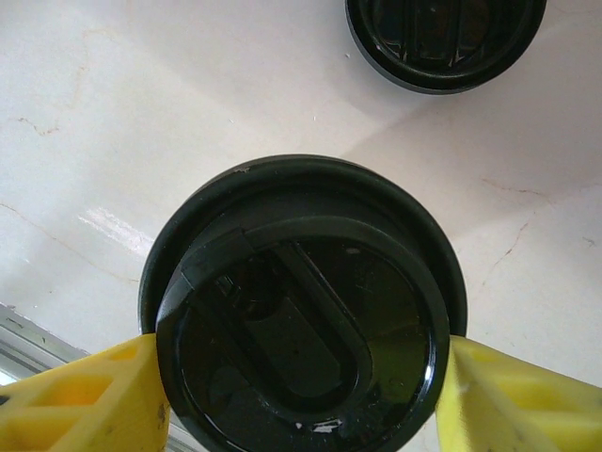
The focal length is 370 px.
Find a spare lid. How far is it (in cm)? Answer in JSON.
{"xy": [442, 39], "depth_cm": 17.9}
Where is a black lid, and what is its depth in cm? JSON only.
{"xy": [301, 305], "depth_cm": 7.9}
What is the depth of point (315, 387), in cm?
8.1
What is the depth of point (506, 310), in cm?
21.4
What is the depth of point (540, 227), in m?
0.205
